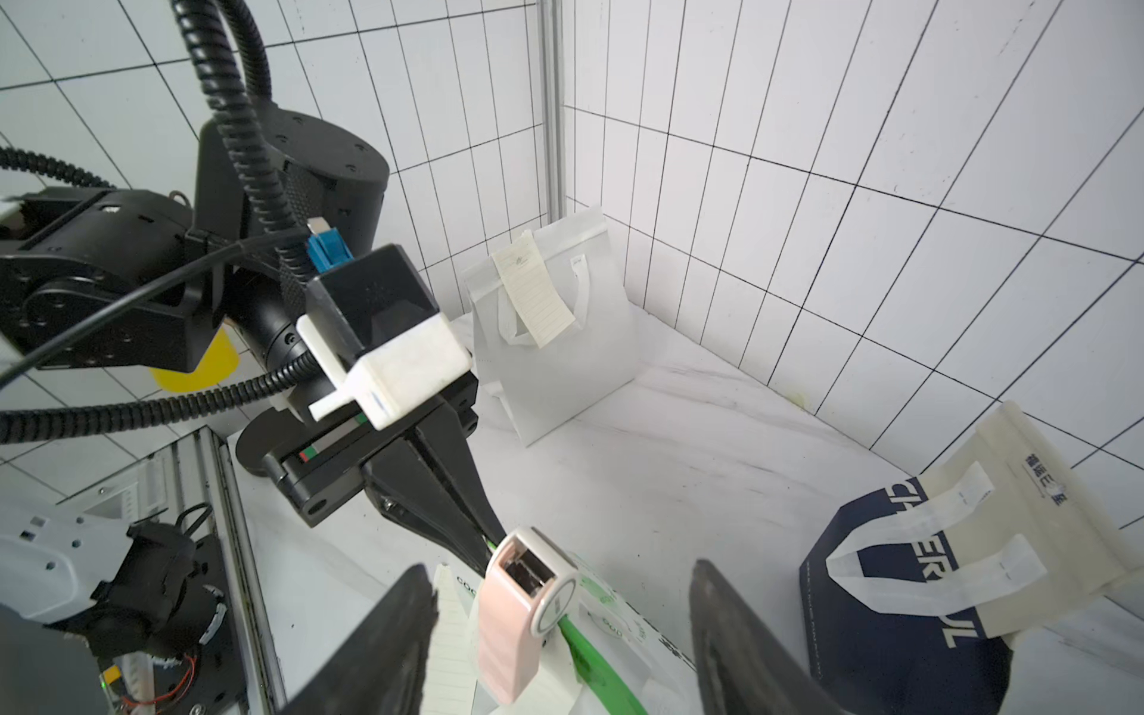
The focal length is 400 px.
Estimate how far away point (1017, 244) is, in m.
0.372
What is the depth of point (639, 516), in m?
0.503
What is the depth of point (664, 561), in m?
0.466
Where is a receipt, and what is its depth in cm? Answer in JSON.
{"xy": [534, 294], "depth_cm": 53.3}
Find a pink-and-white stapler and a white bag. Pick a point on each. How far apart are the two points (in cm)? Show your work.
Pink-and-white stapler: pixel (521, 595), depth ≈ 14.1 cm
White bag: pixel (550, 346), depth ≈ 55.7 cm
Offset in the image plane ≈ 9.3 cm
Depth offset = 55.7 − 14.1 = 41.6 cm
Distance = √(offset in the image plane² + depth offset²) = √(9.3² + 41.6²) = 42.6 cm
